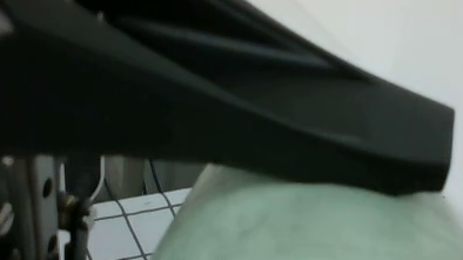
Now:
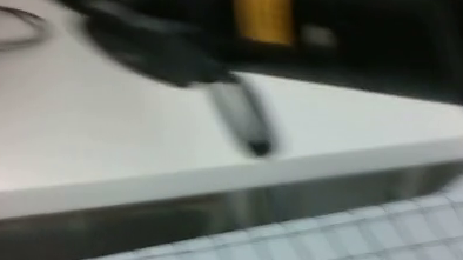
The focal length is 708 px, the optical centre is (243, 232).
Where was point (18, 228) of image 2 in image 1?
out of view
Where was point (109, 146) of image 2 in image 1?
out of view
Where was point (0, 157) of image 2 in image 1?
out of view
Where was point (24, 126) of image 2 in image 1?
out of view
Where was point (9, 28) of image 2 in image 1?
out of view
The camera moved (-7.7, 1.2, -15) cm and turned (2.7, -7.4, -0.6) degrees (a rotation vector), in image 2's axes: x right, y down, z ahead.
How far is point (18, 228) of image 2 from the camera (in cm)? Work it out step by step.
In image 1: out of view, so can't triangulate
Depth by eye ≈ 68.6 cm
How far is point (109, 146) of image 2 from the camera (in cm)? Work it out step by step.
In image 1: out of view, so can't triangulate
Depth by eye ≈ 76.2 cm
